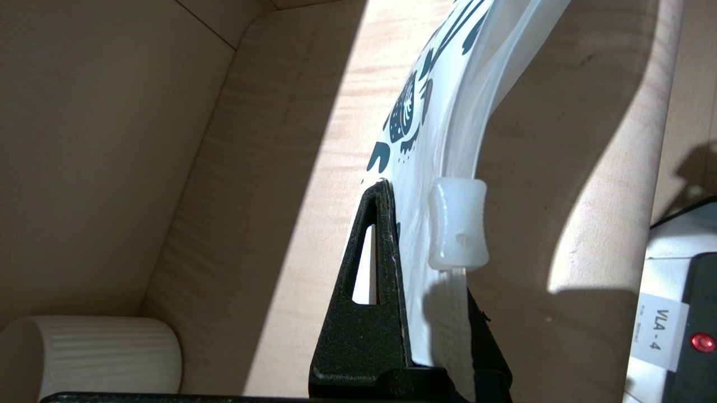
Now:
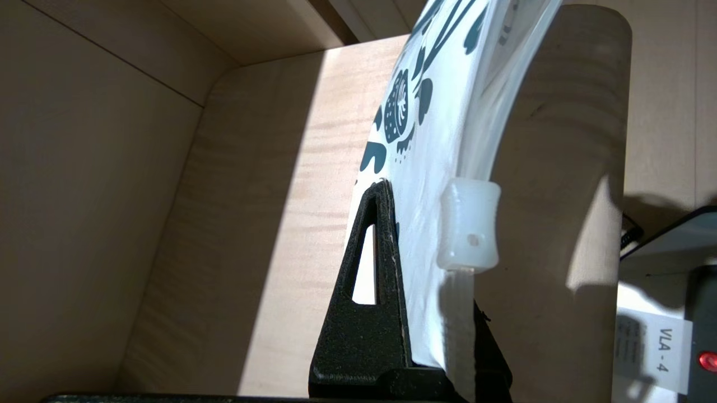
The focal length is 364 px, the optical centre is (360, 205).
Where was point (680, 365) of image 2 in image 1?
[672, 344]
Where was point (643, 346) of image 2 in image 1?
[639, 325]
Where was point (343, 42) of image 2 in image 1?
out of view
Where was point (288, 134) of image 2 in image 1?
[326, 77]
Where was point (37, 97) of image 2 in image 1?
[82, 16]
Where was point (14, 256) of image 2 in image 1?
[55, 174]
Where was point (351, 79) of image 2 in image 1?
[394, 25]
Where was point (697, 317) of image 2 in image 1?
[694, 300]
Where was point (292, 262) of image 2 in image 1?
[327, 199]
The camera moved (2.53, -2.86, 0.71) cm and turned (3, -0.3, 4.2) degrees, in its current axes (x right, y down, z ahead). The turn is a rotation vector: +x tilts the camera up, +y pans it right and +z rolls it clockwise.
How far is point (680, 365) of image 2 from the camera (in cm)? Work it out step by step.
Match in image 1: (672, 344)
Lens distortion: small
Corrected for the turn = (672, 344) rotated by (-3, 0.3, -4.2) degrees = (692, 343)
Disparity in y = 343 - 365 = -22 px
Pixels from centre = 343 - 205 = 138 px
Depth = (focal length × move down - pixels from centre × move ahead) / disparity = (364 × (-2.86) - 138 × 0.71) / (-22) = (-1041.04 - 97.98) / (-22) = -1139.02 / (-22) = 51.8 cm
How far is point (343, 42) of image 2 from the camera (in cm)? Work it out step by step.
Match in image 1: out of view, so can't triangulate
Depth ≈ 29.3 cm
